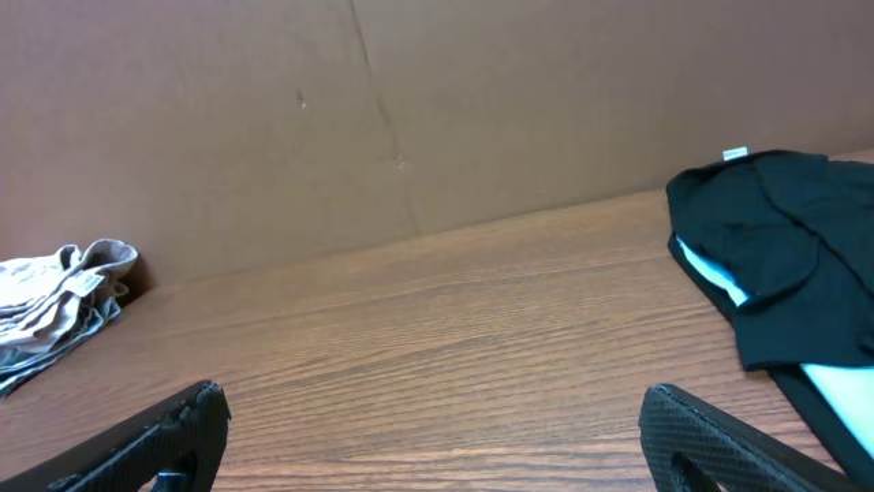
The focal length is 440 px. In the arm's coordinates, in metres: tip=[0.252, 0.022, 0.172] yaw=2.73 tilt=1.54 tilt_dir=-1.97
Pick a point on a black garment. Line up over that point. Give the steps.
Black garment: at (772, 209)
Spot straight below the gripper: below the image
Error right in the image ≈ 0.273 m
Error up in the image ≈ 0.299 m
Image right, in the arm's axes = (cos(yaw), sin(yaw)) = (cos(2.73), sin(2.73)) = (-0.916, 0.400)
Image up, in the arm's axes = (-sin(yaw), cos(yaw)) = (-0.400, -0.916)
Move = error right · image right + error up · image up = 0.273 · (-0.916, 0.400) + 0.299 · (-0.400, -0.916) = (-0.370, -0.165) m
Goal = tip + move = (0.252, 0.022) + (-0.370, -0.165) = (-0.118, -0.143) m
Length of the move = √((-0.370)² + (-0.165)²) = 0.405 m
Lined up already (within 0.02 m)? 0.405 ≥ 0.02, so no
